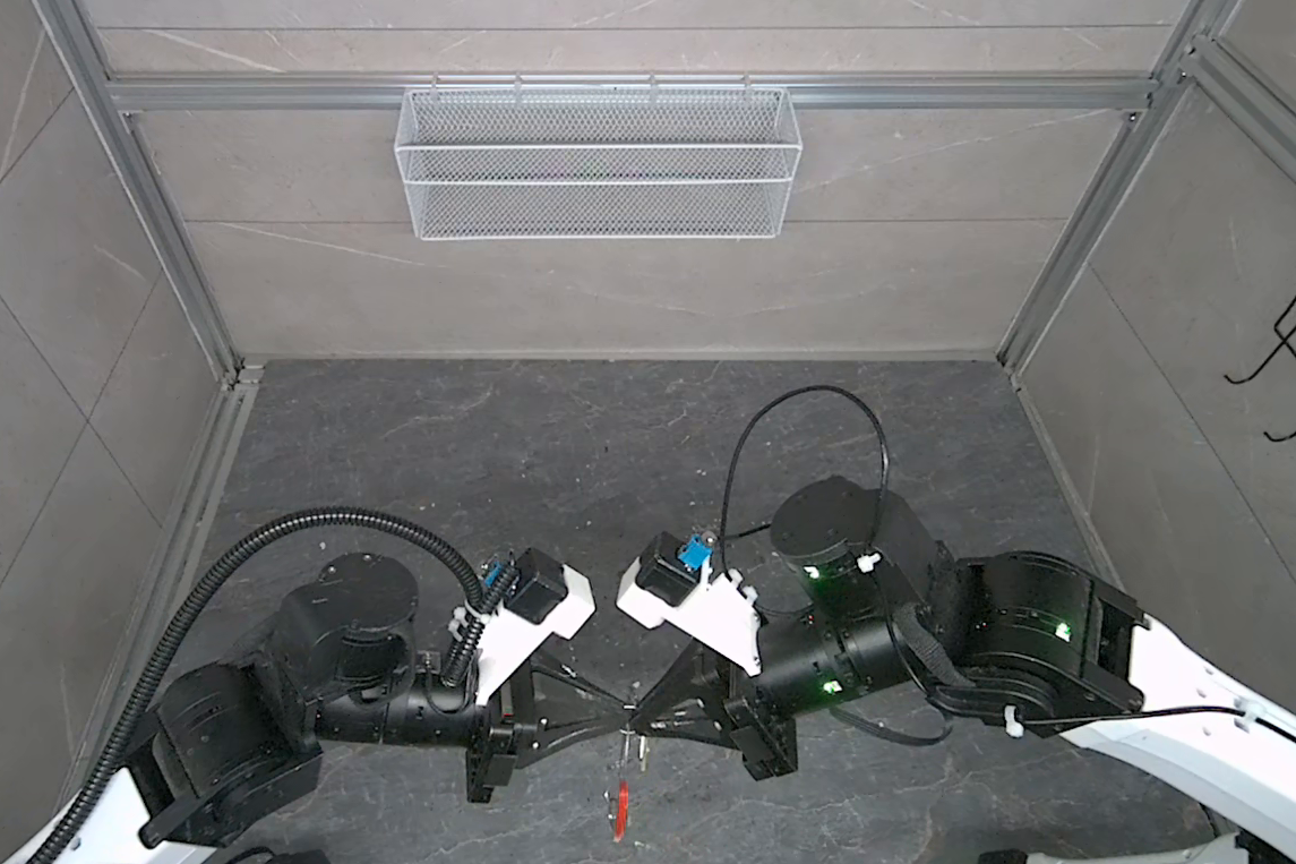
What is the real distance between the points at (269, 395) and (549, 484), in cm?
43.8
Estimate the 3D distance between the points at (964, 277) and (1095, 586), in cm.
85.1
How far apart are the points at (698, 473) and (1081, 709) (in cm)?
71.3
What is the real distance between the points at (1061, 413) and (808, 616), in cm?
89.0
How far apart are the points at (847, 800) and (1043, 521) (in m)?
0.46
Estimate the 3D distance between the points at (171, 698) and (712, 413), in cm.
85.0
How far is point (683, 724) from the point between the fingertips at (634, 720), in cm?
3.4
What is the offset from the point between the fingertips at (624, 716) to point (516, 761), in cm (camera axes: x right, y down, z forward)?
-6.9, 2.1, -2.3
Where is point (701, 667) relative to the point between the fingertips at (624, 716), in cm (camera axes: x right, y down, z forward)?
4.4, -4.5, -4.5
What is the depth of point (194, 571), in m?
1.02
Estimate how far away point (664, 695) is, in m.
0.52
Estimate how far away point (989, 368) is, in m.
1.25
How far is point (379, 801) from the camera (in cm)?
83.7
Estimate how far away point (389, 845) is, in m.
0.81
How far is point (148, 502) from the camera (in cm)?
105.8
